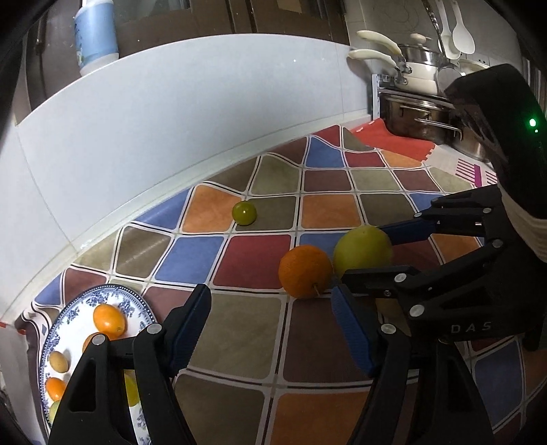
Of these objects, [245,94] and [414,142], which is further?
[414,142]

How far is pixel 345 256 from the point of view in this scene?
139mm

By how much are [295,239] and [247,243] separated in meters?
0.050

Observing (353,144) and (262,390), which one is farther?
(353,144)

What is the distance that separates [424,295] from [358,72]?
1.864 feet

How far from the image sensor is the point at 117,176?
0.205m

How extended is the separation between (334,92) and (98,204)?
19.36 inches

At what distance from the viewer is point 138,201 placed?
23.7 cm

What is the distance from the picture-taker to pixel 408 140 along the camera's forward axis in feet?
1.318

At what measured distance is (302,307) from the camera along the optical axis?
0.155 metres

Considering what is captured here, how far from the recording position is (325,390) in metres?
0.102

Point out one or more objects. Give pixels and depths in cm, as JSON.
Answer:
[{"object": "plate", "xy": [136, 301], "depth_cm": 16.4}, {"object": "orange", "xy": [305, 271], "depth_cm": 14.1}]

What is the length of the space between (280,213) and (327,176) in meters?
0.112

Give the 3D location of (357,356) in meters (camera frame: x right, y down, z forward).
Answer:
(0.034, 0.049, 0.068)

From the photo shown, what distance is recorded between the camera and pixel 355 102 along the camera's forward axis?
1.436 ft

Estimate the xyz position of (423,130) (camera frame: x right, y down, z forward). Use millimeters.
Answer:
(375, -252, 373)

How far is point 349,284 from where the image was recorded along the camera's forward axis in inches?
5.15

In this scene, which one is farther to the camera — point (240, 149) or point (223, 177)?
point (240, 149)
